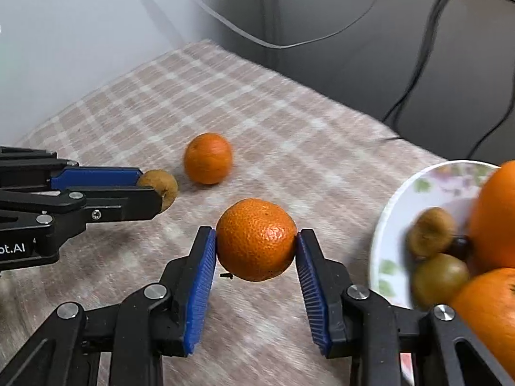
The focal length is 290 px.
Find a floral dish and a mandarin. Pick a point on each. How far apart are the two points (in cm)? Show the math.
Floral dish: at (394, 214), depth ≈ 15.8 cm
Mandarin: at (256, 239), depth ≈ 11.1 cm
Gap across the image ≈ 8.2 cm
Depth gap = 15.8 − 11.1 = 4.7 cm
Straight-line distance = √(gap across the image² + depth gap²) = √(8.2² + 4.7²) = 9.5 cm
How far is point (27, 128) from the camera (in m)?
0.303
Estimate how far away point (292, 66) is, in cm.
49.7
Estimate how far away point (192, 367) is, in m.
0.132
